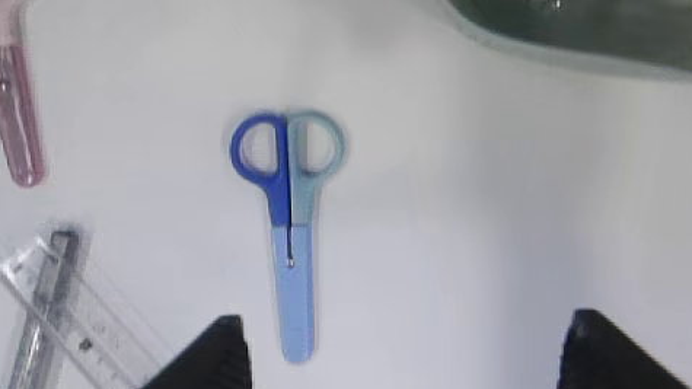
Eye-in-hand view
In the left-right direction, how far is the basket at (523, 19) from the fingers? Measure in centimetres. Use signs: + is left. -6.2
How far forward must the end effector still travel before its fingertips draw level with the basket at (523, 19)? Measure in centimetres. 23.8
